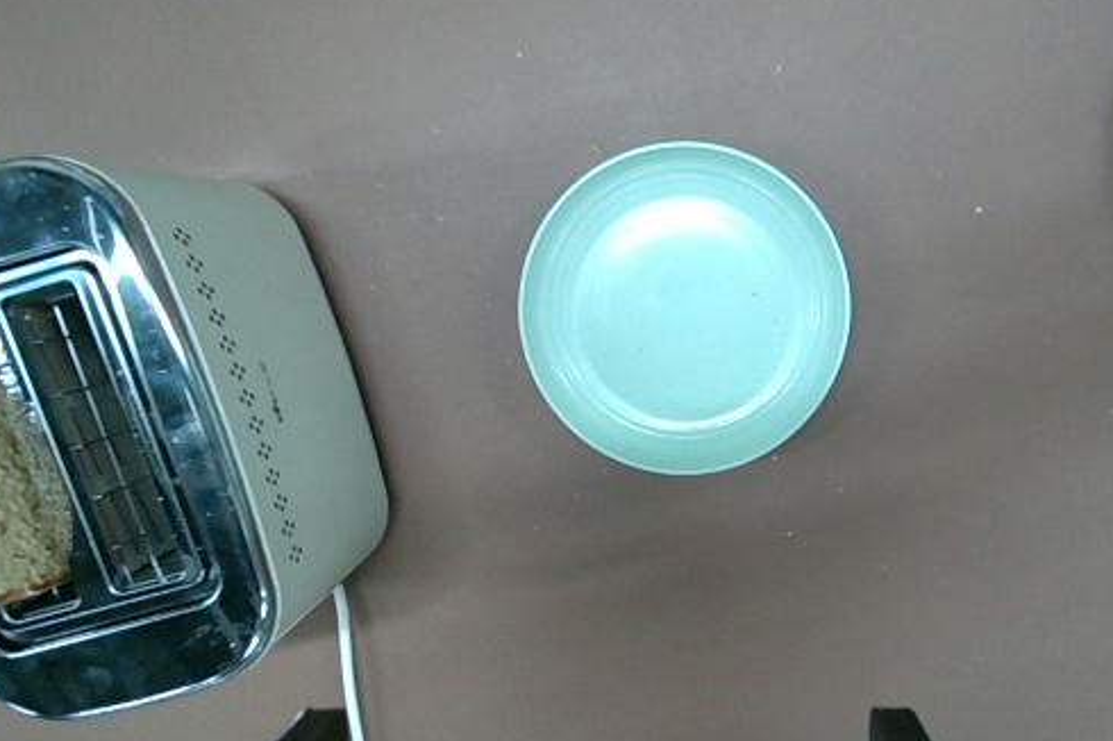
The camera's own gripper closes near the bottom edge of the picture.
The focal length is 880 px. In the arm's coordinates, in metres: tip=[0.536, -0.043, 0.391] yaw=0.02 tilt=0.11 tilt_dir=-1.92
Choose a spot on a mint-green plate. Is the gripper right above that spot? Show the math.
Mint-green plate: at (684, 282)
Spot straight below the gripper: (676, 373)
Gap right in the image ≈ 0.005 m
Gap up in the image ≈ 0.056 m
Image right, in the arm's axes = (cos(yaw), sin(yaw)) = (cos(0.02), sin(0.02)) = (1.000, 0.020)
Image up, in the arm's axes = (-sin(yaw), cos(yaw)) = (-0.020, 1.000)
Move = gap right * image right + gap up * image up = 0.005 * (1.000, 0.020) + 0.056 * (-0.020, 1.000) = (0.004, 0.056) m
Goal = tip + move = (0.536, -0.043) + (0.004, 0.056) = (0.540, 0.013) m
Length of the move = sqrt(0.004^2 + 0.056^2) = 0.056 m
Lined up (within 0.02 m)? 0.056 >= 0.02, so no
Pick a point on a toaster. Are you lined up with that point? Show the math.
Toaster: at (148, 314)
Spot straight below the gripper: (676, 373)
Gap right in the image ≈ -0.221 m
Gap up in the image ≈ 0.058 m
Image right, in the arm's axes = (cos(yaw), sin(yaw)) = (cos(0.02), sin(0.02)) = (1.000, 0.020)
Image up, in the arm's axes = (-sin(yaw), cos(yaw)) = (-0.020, 1.000)
Move = gap right * image right + gap up * image up = -0.221 * (1.000, 0.020) + 0.058 * (-0.020, 1.000) = (-0.222, 0.054) m
Goal = tip + move = (0.536, -0.043) + (-0.222, 0.054) = (0.314, 0.011) m
Length of the move = sqrt((-0.222)^2 + 0.054^2) = 0.228 m
Lined up (within 0.02 m)? 0.228 >= 0.02, so no
